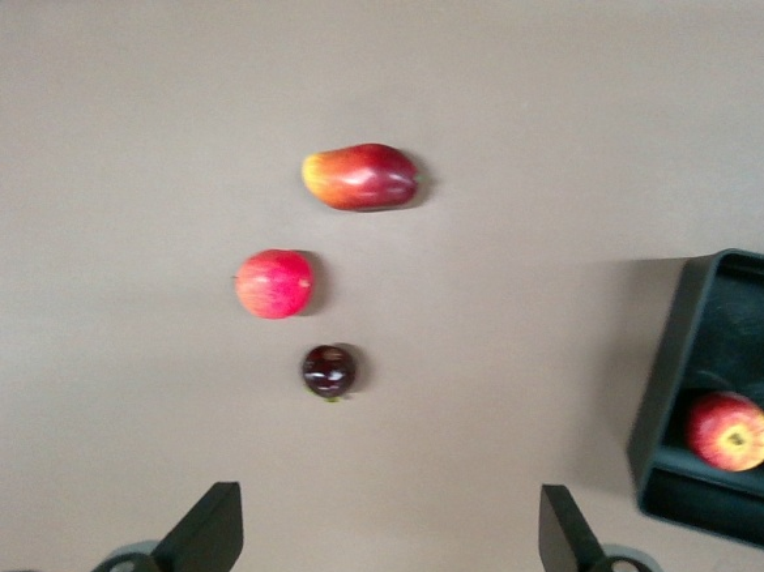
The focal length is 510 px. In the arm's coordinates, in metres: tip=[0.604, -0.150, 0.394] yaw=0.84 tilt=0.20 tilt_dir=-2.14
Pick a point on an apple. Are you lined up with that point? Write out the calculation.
Apple: pixel (729, 430)
Where the gripper would land: (485, 331)
Error right in the image ≈ 0.225 m
Error up in the image ≈ -0.079 m
Image right, in the arm's axes = (cos(yaw), sin(yaw)) = (cos(0.84), sin(0.84)) = (0.667, 0.745)
Image up, in the arm's axes = (-sin(yaw), cos(yaw)) = (-0.745, 0.667)
Move = error right × image right + error up × image up = 0.225 × (0.667, 0.745) + (-0.079) × (-0.745, 0.667) = (0.209, 0.115) m
Goal = tip + move = (0.604, -0.150) + (0.209, 0.115) = (0.813, -0.035) m
Length of the move = √(0.209² + 0.115²) = 0.239 m
Lined up (within 0.02 m)? 0.239 ≥ 0.02, so no
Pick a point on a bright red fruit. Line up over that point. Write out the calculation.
Bright red fruit: pixel (274, 281)
Where the gripper would land: (485, 331)
Error right in the image ≈ -0.208 m
Error up in the image ≈ 0.060 m
Image right, in the arm's axes = (cos(yaw), sin(yaw)) = (cos(0.84), sin(0.84)) = (0.667, 0.745)
Image up, in the arm's axes = (-sin(yaw), cos(yaw)) = (-0.745, 0.667)
Move = error right × image right + error up × image up = -0.208 × (0.667, 0.745) + 0.060 × (-0.745, 0.667) = (-0.183, -0.115) m
Goal = tip + move = (0.604, -0.150) + (-0.183, -0.115) = (0.421, -0.265) m
Length of the move = √((-0.183)² + (-0.115)²) = 0.216 m
Lined up to begin with (within 0.02 m)? 0.216 ≥ 0.02, so no
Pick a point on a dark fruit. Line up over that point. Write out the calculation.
Dark fruit: pixel (329, 366)
Where the gripper would land: (485, 331)
Error right in the image ≈ -0.161 m
Error up in the image ≈ -0.032 m
Image right, in the arm's axes = (cos(yaw), sin(yaw)) = (cos(0.84), sin(0.84)) = (0.667, 0.745)
Image up, in the arm's axes = (-sin(yaw), cos(yaw)) = (-0.745, 0.667)
Move = error right × image right + error up × image up = -0.161 × (0.667, 0.745) + (-0.032) × (-0.745, 0.667) = (-0.084, -0.141) m
Goal = tip + move = (0.604, -0.150) + (-0.084, -0.141) = (0.520, -0.291) m
Length of the move = √((-0.084)² + (-0.141)²) = 0.164 m
Lined up to begin with (within 0.02 m)? 0.164 ≥ 0.02, so no
